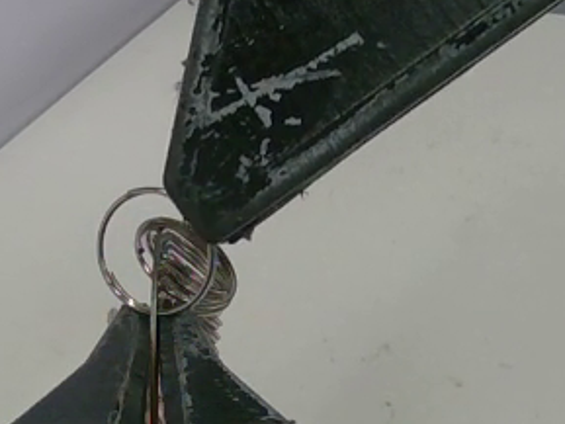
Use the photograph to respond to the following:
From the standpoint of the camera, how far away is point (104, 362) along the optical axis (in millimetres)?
106

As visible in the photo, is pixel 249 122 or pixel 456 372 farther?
pixel 456 372

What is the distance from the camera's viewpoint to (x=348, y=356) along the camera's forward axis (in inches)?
19.61

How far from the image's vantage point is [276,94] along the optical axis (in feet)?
0.366

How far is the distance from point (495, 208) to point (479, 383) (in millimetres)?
149

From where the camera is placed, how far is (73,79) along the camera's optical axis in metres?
0.846

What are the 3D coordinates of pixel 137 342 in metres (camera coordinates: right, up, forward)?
(-0.022, -0.020, 0.115)

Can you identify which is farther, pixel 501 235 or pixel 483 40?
pixel 501 235

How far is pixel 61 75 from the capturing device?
0.831 meters

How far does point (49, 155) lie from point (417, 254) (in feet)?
1.238

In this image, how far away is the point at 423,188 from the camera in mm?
599

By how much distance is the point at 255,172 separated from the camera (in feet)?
0.367

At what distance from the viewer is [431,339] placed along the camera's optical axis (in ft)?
1.635

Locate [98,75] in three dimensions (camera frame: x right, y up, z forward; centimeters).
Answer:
(-20.2, 15.1, 82.8)

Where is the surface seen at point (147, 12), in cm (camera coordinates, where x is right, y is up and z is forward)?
(-16.3, 24.0, 91.3)

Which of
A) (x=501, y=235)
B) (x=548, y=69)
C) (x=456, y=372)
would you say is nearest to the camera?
(x=456, y=372)

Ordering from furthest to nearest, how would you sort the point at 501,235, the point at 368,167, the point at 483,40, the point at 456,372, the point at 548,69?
the point at 548,69, the point at 368,167, the point at 501,235, the point at 456,372, the point at 483,40

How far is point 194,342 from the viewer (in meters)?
0.117

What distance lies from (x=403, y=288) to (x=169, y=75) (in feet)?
1.260

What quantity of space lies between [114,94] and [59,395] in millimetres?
727

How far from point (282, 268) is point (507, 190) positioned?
17.1 cm

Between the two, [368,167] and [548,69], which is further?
[548,69]

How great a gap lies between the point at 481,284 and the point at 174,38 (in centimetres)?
47.6
